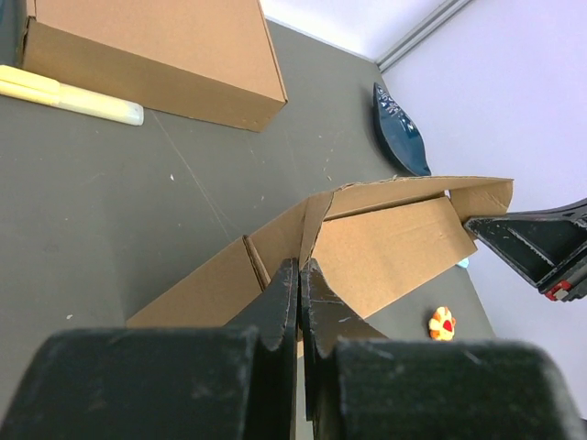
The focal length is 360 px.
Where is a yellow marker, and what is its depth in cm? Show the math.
Location: (21, 84)
Edges: (67, 109), (73, 87)
Size in pixels = √((73 - 67)² + (109 - 87)²) = 23 px
Real size ≈ 2.0 cm
Depth = focal length × real size / size in pixels = 360 × 2.0 / 23 = 31.3 cm
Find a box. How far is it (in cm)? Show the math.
Location: (193, 59)
Edges: (22, 65), (277, 65)
Size in pixels = 277 - 22 = 255 px
Real size ≈ 26.7 cm
Depth = focal length × real size / size in pixels = 360 × 26.7 / 255 = 37.7 cm
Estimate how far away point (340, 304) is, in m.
0.094
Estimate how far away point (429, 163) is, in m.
0.840
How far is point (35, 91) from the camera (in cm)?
29.5
